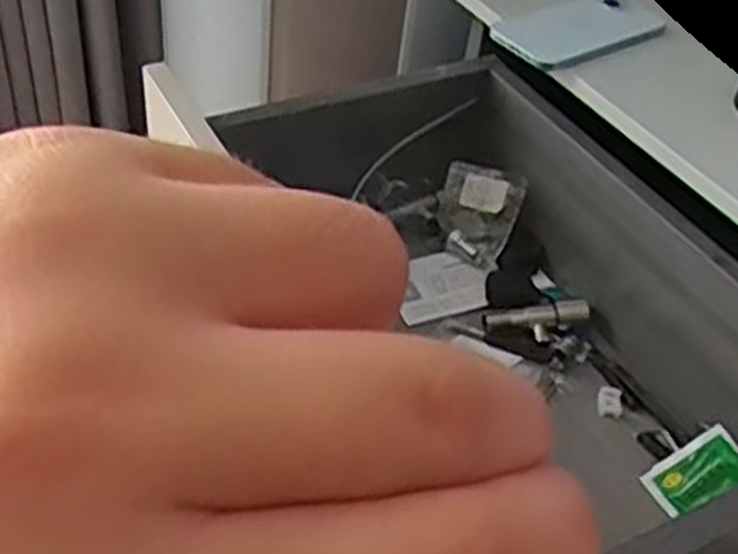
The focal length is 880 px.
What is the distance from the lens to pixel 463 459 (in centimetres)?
9.9

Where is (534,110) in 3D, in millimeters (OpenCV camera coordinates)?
(141, -141, 747)

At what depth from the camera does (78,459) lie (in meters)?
0.078

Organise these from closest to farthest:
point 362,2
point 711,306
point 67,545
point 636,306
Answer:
1. point 67,545
2. point 711,306
3. point 636,306
4. point 362,2

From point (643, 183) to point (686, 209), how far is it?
43mm

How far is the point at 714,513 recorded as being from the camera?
47.1 cm

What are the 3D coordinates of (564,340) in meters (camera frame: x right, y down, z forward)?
(0.159, 0.051, 0.720)

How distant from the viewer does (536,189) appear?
2.486ft

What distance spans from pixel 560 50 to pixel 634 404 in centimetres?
28.1

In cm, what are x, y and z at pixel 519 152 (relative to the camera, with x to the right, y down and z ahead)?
(13.1, -10.8, 76.2)

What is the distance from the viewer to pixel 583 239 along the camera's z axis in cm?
73.7

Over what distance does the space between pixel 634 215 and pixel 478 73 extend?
0.188 m

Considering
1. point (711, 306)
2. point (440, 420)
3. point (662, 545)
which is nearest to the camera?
point (440, 420)

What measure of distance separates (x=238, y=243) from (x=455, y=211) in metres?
0.699

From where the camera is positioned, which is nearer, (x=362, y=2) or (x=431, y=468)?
(x=431, y=468)

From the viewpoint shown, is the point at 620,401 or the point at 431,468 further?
the point at 620,401

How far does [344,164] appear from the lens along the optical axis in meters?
0.749

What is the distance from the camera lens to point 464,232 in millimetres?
785

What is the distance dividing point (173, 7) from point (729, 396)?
26.84 inches

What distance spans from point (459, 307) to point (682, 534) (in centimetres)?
31.7

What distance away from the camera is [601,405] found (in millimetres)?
688

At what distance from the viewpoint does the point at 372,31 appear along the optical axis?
0.917 m

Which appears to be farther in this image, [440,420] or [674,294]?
[674,294]
